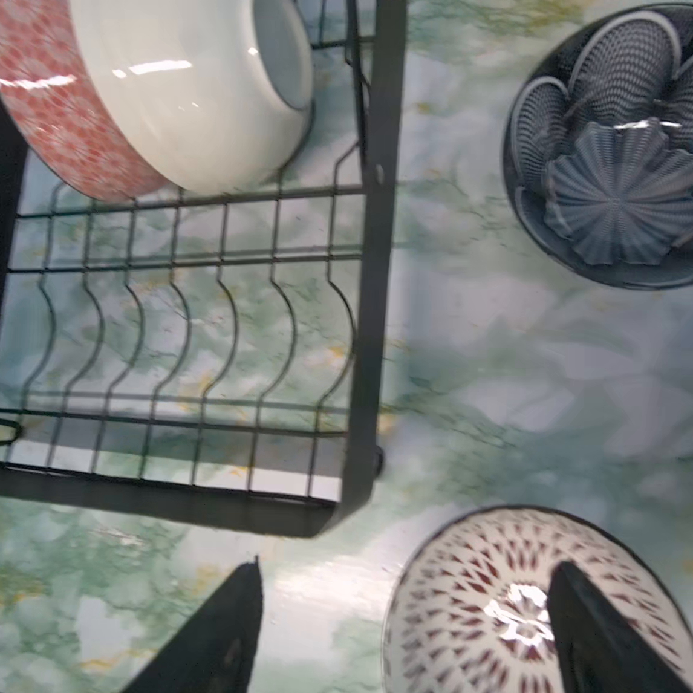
Question: With x growing to the right, is centre_x minus the cream-white bowl at [193, 94]'s x less than zero? Return JSON.
Answer: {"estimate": "no"}

Question: Dragging the cream-white bowl at [193, 94] to the left in the image: toward the centre or away from the centre? Return JSON.
Answer: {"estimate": "away from the centre"}

